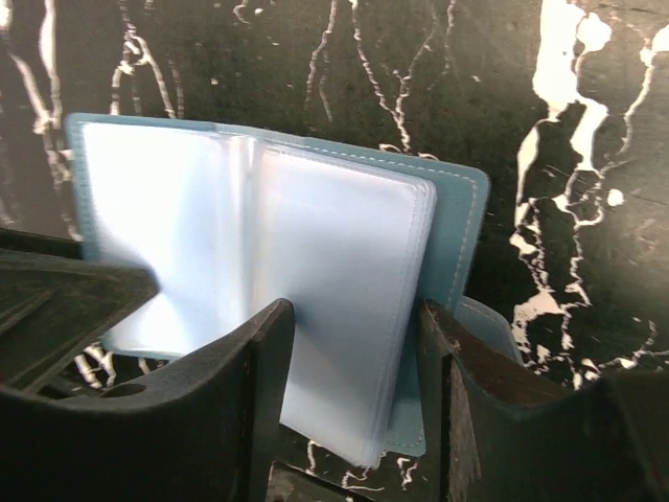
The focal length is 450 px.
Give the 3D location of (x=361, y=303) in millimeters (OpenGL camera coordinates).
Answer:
(9, -17, -148)

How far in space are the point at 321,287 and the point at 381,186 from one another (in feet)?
0.132

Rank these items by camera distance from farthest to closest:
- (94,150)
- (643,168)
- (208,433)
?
(94,150) > (643,168) > (208,433)

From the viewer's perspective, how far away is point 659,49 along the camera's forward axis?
0.344ft

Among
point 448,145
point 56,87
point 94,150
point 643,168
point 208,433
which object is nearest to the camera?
point 208,433

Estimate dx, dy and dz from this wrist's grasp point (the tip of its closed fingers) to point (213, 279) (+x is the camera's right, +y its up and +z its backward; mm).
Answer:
(-51, 8, -27)

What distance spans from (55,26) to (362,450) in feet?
0.662

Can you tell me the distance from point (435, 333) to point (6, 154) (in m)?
0.224

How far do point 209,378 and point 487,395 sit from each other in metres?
0.048

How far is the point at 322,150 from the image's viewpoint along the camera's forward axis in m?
0.142

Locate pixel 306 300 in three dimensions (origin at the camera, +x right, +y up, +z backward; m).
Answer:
(-0.009, -0.017, -0.156)

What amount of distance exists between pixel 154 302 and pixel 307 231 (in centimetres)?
8.0

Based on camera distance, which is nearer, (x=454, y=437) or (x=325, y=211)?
(x=454, y=437)

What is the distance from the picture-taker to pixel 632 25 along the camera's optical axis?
0.106m

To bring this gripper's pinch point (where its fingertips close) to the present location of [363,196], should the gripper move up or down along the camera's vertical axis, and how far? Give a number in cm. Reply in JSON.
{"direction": "up", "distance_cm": 3.6}

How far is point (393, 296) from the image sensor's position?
0.471 feet

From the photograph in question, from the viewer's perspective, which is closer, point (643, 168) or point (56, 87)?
point (643, 168)

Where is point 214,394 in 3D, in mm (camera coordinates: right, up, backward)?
(-19, -23, -75)

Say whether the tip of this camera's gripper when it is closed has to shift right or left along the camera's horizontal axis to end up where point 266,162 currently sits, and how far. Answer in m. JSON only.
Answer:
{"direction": "left", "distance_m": 0.027}

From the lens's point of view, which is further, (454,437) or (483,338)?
(483,338)

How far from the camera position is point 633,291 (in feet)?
0.405

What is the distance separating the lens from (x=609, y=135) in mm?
115

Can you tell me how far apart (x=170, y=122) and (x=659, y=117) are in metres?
0.152

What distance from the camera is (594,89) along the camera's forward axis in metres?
0.114

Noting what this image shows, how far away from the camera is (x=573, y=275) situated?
13.0 centimetres

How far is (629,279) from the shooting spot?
0.123 m

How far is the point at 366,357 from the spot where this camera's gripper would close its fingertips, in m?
0.018
